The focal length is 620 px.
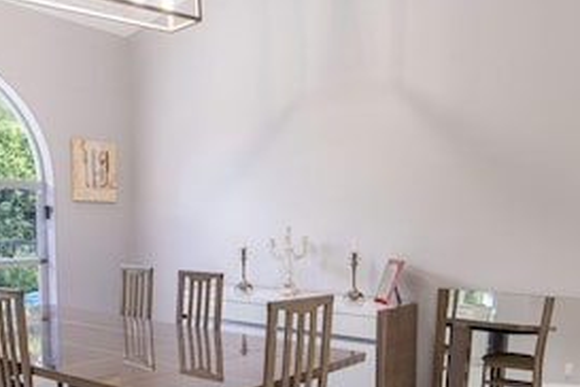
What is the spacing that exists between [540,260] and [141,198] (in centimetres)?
364

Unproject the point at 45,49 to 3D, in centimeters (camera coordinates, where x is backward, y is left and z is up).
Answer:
(-532, 193, 110)

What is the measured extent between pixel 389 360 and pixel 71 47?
3.72 m

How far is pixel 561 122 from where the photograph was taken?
3.40m

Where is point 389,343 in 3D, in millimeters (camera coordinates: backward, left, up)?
(-3663, -610, -914)

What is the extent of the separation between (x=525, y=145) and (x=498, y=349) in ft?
3.91

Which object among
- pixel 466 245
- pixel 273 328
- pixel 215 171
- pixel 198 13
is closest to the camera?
pixel 273 328

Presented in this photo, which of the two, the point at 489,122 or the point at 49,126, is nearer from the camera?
the point at 489,122

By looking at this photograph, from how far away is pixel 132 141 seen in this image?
19.2 ft

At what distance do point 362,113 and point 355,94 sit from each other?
140mm

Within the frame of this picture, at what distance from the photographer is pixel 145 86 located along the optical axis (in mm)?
5758

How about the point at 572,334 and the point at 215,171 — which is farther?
the point at 215,171

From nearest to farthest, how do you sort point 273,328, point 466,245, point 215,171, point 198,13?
point 273,328 → point 198,13 → point 466,245 → point 215,171

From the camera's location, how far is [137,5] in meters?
2.89

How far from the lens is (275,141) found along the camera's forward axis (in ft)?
15.4

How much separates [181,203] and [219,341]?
2.47m

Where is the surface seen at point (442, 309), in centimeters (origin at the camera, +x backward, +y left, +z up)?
(-375, -95, -72)

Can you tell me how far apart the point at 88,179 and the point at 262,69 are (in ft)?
6.04

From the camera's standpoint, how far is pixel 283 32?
15.4ft

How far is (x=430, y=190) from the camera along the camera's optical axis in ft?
12.8

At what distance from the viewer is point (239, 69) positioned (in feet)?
16.3

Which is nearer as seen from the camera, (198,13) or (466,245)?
(198,13)

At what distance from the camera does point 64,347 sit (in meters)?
2.91
